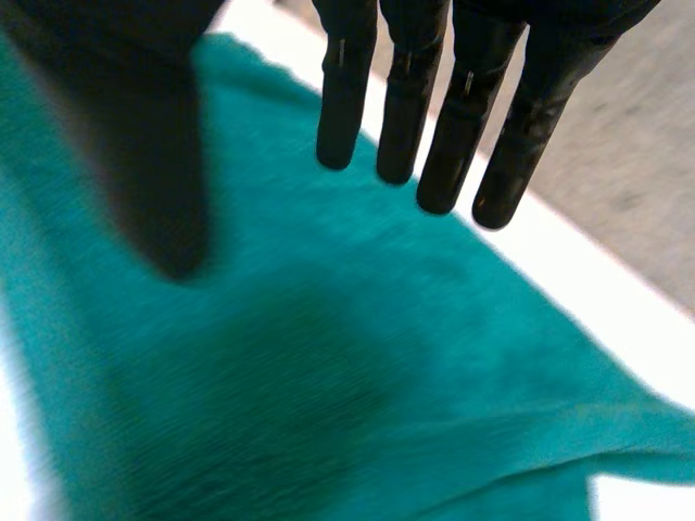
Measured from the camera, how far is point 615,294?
0.56 meters

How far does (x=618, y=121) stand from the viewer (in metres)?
0.59

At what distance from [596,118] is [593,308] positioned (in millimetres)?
278

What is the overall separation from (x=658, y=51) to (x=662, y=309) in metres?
0.34

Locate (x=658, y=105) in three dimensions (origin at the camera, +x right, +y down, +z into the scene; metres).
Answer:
(0.415, -0.199, 0.558)

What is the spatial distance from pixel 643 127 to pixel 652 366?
1.038 ft

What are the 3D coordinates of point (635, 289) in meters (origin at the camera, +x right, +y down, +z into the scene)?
(0.401, 0.044, 0.582)

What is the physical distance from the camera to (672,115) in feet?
1.81

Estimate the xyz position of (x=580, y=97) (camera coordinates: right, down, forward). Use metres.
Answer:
(0.341, -0.230, 0.610)

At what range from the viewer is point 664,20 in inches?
21.18

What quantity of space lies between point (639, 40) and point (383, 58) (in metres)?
0.40

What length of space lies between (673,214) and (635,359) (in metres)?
0.22

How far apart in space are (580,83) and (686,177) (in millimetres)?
190

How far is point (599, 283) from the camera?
562mm

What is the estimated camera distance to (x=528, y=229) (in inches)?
23.11

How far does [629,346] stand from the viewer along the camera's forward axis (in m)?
0.50

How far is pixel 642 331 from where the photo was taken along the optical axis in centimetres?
52.5

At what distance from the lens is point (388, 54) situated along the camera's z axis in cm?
78.1
